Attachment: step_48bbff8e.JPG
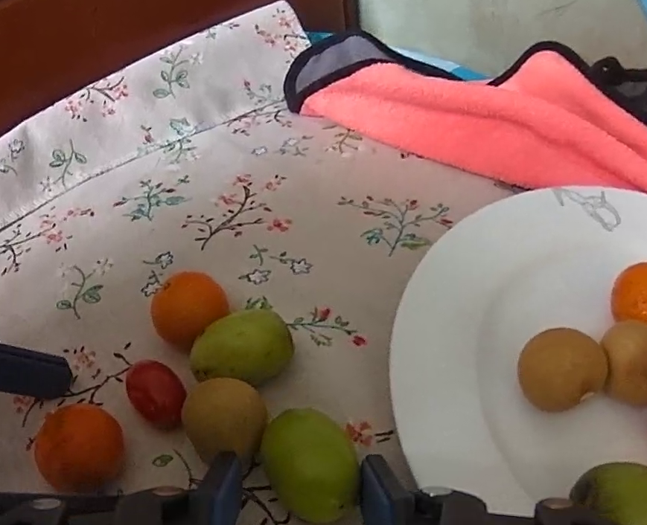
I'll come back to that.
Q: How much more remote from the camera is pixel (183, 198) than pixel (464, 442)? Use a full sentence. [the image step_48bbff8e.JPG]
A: Behind pixel (464, 442), at a greater camera distance, sits pixel (183, 198), by 4.7 inches.
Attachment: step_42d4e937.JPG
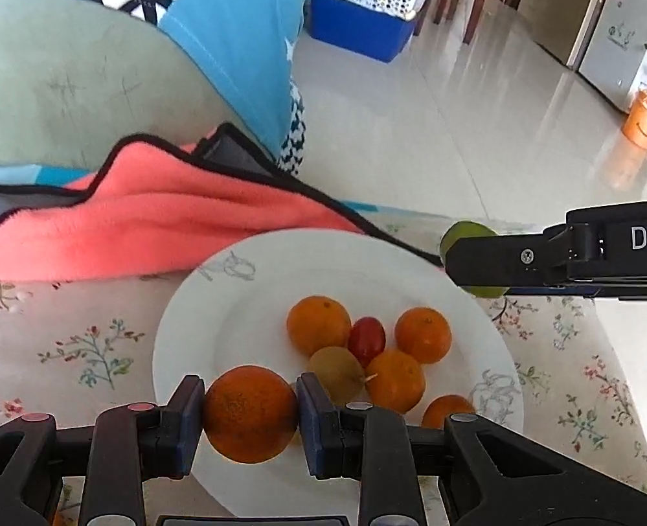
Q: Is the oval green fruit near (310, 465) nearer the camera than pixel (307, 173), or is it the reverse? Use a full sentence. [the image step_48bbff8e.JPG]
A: Between the oval green fruit near (310, 465) and pixel (307, 173), the one more in the foreground is the oval green fruit near (310, 465).
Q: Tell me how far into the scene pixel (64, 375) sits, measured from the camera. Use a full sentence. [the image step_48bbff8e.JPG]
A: The z-distance from the camera to pixel (64, 375) is 7.6 inches.
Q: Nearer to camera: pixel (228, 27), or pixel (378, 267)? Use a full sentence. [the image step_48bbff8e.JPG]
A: When pixel (228, 27) and pixel (378, 267) are compared by distance to the camera, the closer is pixel (378, 267).
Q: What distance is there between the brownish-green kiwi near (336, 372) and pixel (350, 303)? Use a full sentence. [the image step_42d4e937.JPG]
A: The segment joining the brownish-green kiwi near (336, 372) and pixel (350, 303) has a length of 2.7 inches.
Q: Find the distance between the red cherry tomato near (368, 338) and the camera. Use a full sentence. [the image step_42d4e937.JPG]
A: From where the picture was taken, the red cherry tomato near (368, 338) is about 10.0 inches away.
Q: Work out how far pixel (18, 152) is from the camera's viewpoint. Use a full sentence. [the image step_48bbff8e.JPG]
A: The scene depth at pixel (18, 152) is 11.6 inches.
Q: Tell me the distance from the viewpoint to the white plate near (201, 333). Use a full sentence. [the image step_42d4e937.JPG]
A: The depth of the white plate near (201, 333) is 9.6 inches.
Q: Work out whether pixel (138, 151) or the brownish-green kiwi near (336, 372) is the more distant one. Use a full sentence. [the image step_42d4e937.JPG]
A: Of the two, pixel (138, 151) and the brownish-green kiwi near (336, 372), the farther is pixel (138, 151).
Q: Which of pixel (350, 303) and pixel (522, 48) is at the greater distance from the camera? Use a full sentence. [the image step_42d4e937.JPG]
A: When pixel (350, 303) and pixel (522, 48) are compared by camera distance, the farther is pixel (522, 48).
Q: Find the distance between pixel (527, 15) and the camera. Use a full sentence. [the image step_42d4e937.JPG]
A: Pixel (527, 15) lies at roughly 121.3 inches from the camera.
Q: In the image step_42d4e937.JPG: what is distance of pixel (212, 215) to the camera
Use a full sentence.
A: The depth of pixel (212, 215) is 11.6 inches.
